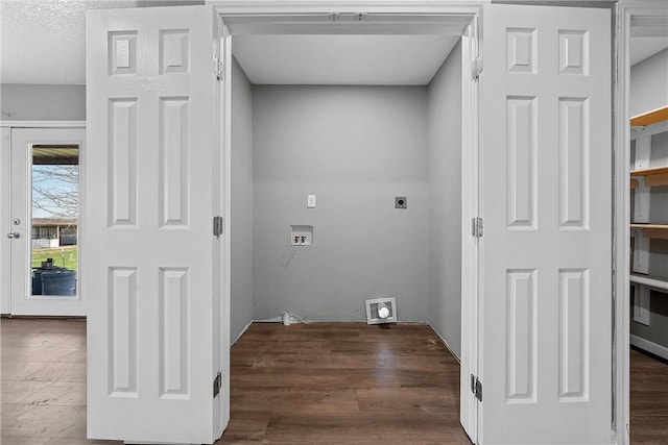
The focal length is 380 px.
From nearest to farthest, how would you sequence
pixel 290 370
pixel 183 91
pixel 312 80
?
1. pixel 183 91
2. pixel 290 370
3. pixel 312 80

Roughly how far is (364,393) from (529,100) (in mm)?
1903

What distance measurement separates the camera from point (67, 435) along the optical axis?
1896 mm

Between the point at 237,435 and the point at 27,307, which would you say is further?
the point at 27,307

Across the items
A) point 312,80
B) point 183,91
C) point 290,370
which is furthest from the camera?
point 312,80

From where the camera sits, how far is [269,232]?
410 centimetres

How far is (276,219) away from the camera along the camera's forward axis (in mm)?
4094

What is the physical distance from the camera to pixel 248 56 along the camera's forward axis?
340 centimetres

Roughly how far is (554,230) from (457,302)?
1.53 m

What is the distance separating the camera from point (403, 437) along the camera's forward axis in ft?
6.24

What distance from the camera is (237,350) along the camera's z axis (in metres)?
3.21

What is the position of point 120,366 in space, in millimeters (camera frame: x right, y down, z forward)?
(-993, 670, 1767)

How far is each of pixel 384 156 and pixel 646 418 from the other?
292 cm

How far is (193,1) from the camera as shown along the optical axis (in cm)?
182

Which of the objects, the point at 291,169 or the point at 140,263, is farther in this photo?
the point at 291,169

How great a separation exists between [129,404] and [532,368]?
188cm

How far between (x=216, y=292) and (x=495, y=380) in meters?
1.36

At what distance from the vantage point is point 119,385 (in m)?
1.77

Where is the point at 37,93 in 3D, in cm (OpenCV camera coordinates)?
(-326, -142, 417)

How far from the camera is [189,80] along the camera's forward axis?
1747 millimetres

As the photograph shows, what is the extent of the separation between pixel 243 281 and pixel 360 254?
125 cm

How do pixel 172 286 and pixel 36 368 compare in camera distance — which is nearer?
pixel 172 286

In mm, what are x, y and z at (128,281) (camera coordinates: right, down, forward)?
(-957, 277, 1771)
